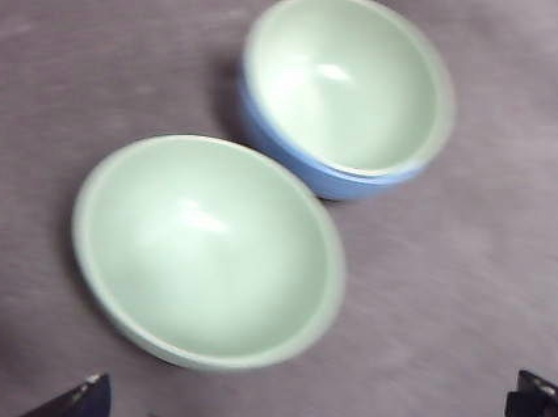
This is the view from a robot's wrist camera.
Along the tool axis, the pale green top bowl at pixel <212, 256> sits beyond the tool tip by 23 cm.
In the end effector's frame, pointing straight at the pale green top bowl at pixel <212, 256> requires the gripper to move down.
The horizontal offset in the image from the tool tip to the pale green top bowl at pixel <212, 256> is 6 cm to the left.
